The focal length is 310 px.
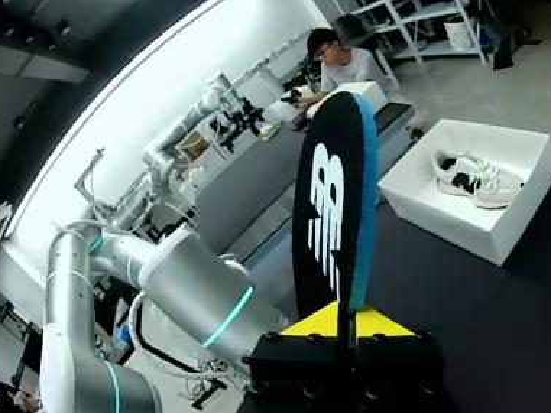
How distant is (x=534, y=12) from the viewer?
8.186 feet

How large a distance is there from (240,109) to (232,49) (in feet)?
10.681

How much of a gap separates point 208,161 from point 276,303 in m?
3.611

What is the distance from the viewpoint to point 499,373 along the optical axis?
38.0cm

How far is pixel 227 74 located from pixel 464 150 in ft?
13.724

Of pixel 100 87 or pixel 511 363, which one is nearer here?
pixel 511 363

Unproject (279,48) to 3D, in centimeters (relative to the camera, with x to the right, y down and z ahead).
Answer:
(-3.1, -205.1, 360.4)

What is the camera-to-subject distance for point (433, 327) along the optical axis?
0.550m

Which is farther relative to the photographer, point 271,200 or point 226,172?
point 226,172

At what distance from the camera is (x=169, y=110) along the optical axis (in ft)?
13.830

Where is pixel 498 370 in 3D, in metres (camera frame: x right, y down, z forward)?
(0.382, 0.316, 0.385)

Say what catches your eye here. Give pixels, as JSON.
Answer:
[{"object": "insole", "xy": [334, 207]}]

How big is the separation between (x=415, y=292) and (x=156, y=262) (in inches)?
22.81

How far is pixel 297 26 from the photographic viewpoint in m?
4.251

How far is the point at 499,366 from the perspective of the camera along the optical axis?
1.276 ft

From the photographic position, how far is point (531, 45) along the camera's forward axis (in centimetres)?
212.1

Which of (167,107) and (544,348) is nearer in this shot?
(544,348)

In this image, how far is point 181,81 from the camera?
4.145m
